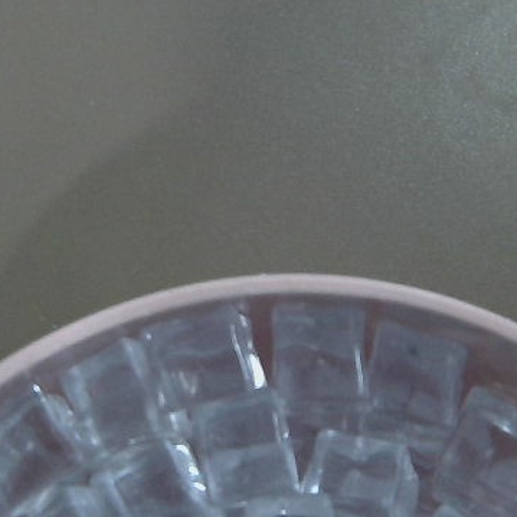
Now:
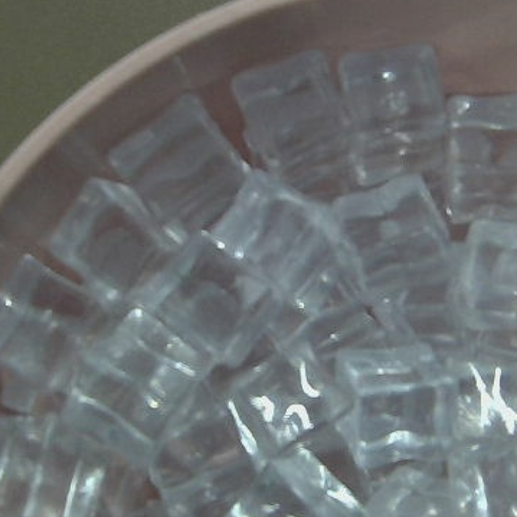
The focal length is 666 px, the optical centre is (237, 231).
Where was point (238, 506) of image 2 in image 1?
out of view
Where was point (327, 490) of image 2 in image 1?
out of view
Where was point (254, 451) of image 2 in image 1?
out of view
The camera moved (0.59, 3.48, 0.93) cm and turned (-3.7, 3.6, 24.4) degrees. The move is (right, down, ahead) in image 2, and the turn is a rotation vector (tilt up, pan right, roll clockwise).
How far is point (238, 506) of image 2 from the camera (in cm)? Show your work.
Same point in image 1: out of view, so can't triangulate
Depth by eye ≈ 15.9 cm
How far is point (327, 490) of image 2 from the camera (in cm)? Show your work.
Same point in image 1: out of view, so can't triangulate
Depth by eye ≈ 16.0 cm
